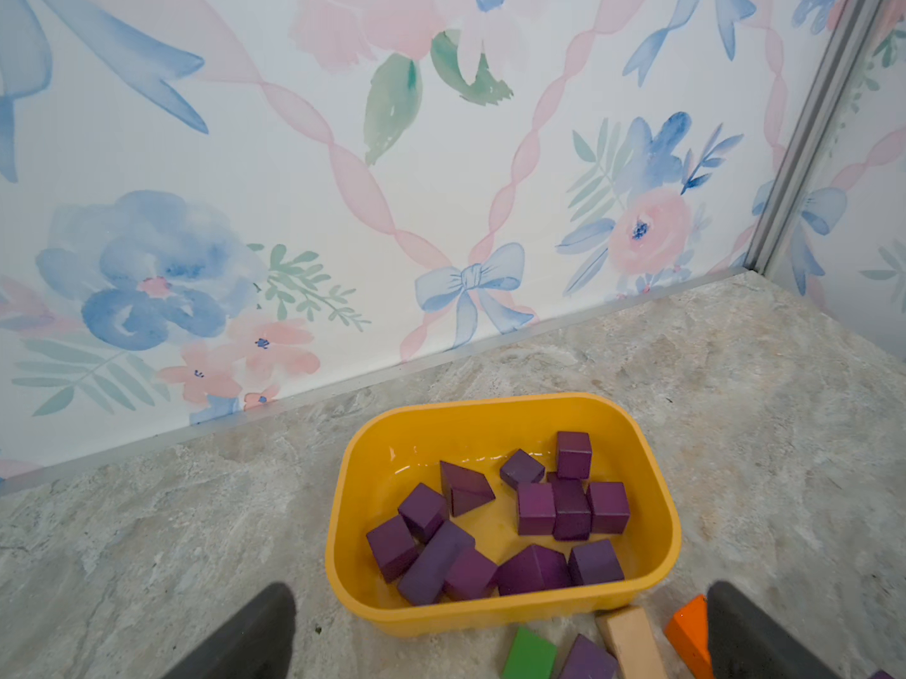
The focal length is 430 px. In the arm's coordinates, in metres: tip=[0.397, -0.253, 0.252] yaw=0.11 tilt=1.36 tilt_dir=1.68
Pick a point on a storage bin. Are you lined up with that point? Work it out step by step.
Storage bin: pixel (494, 406)
Spot straight below the gripper: below the picture
Gap right in the picture ≈ -0.006 m
Gap up in the picture ≈ 0.226 m
Picture right, in the arm's axes = (cos(yaw), sin(yaw)) = (cos(0.11), sin(0.11)) = (0.994, 0.110)
Picture up, in the arm's axes = (-sin(yaw), cos(yaw)) = (-0.110, 0.994)
Move = gap right × picture right + gap up × picture up = -0.006 × (0.994, 0.110) + 0.226 × (-0.110, 0.994) = (-0.031, 0.224) m
New position = tip + move = (0.397, -0.253) + (-0.031, 0.224) = (0.366, -0.029) m
Length of the move = √((-0.031)² + 0.224²) = 0.226 m
Lined up (within 0.02 m)? 0.226 ≥ 0.02, so no
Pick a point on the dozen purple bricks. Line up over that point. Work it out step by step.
Dozen purple bricks: pixel (570, 510)
Spot straight below the gripper: below the picture
Gap right in the picture ≈ 0.055 m
Gap up in the picture ≈ 0.152 m
Picture right, in the arm's axes = (cos(yaw), sin(yaw)) = (cos(0.11), sin(0.11)) = (0.994, 0.110)
Picture up, in the arm's axes = (-sin(yaw), cos(yaw)) = (-0.110, 0.994)
Move = gap right × picture right + gap up × picture up = 0.055 × (0.994, 0.110) + 0.152 × (-0.110, 0.994) = (0.038, 0.157) m
New position = tip + move = (0.397, -0.253) + (0.038, 0.157) = (0.435, -0.096) m
Length of the move = √(0.038² + 0.157²) = 0.162 m
Lined up before the move (within 0.02 m)? 0.162 ≥ 0.02, so no
